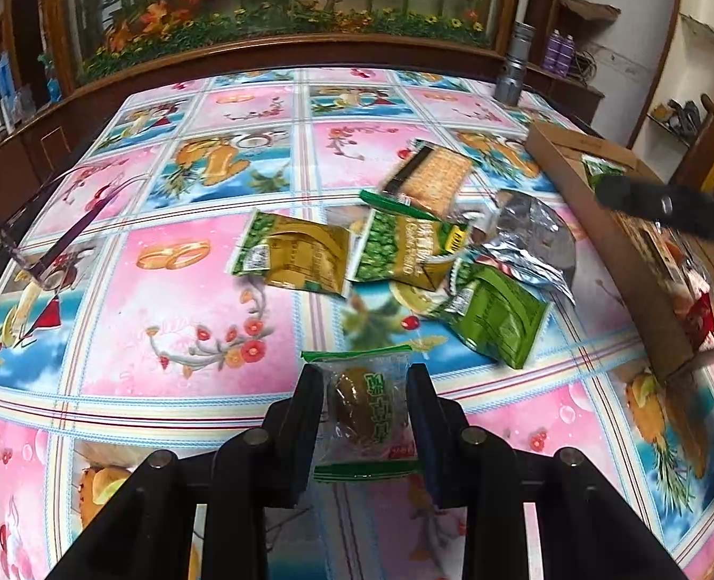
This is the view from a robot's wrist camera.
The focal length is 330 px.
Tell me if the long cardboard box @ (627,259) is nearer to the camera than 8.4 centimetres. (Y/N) N.
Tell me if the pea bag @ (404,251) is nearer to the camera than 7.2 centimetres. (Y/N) N.
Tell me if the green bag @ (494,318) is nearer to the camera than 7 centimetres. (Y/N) N.
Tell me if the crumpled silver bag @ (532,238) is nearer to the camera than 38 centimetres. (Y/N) Y.
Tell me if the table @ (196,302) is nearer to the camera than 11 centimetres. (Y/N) N.
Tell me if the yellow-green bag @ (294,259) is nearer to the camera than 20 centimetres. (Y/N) Y.
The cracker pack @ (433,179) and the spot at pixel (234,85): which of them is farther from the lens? The spot at pixel (234,85).
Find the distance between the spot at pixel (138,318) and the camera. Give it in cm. 15.5 centimetres.
